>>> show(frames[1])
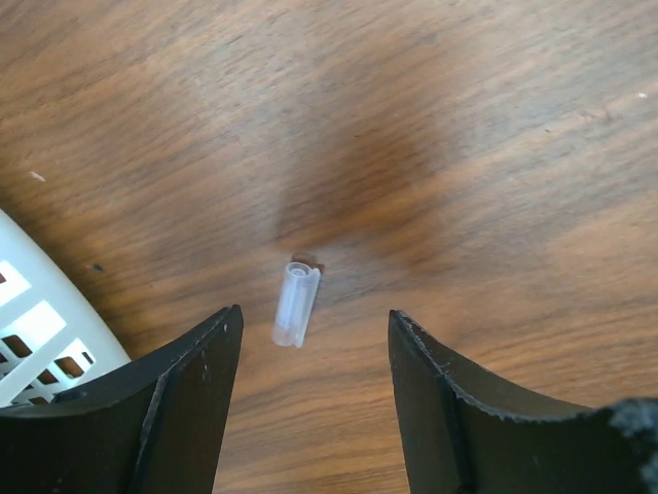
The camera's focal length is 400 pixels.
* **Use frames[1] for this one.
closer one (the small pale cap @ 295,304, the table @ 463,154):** the table
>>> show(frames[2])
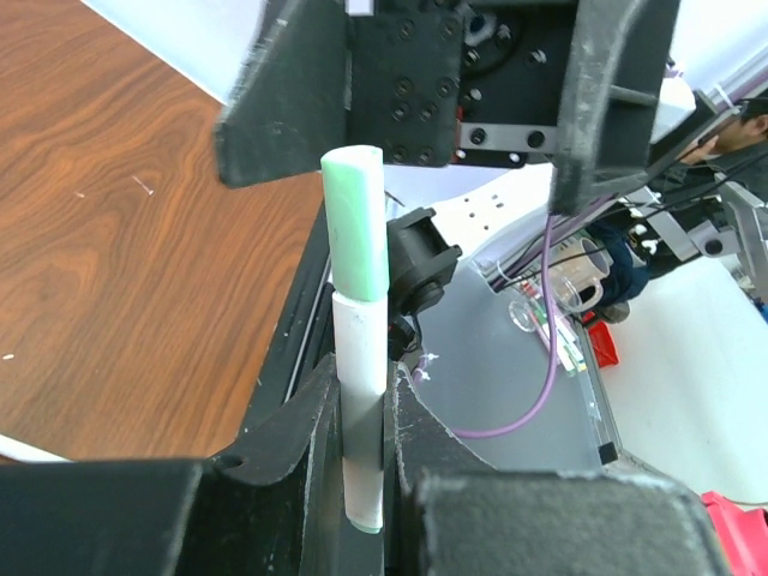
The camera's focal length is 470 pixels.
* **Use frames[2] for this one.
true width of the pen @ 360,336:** 1.2 cm
